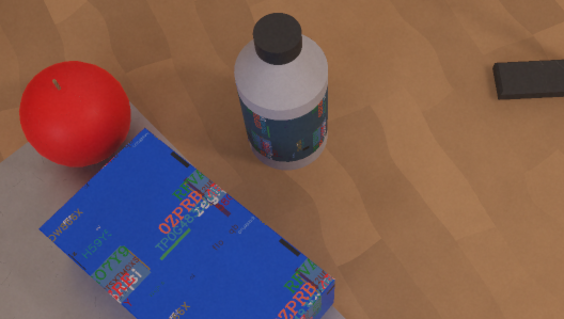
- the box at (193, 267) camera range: 17.0 inches
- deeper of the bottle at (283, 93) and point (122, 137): point (122, 137)
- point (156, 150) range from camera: 18.5 inches
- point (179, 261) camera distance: 17.1 inches
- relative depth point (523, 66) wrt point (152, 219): 3.7 inches
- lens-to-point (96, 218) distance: 17.8 inches
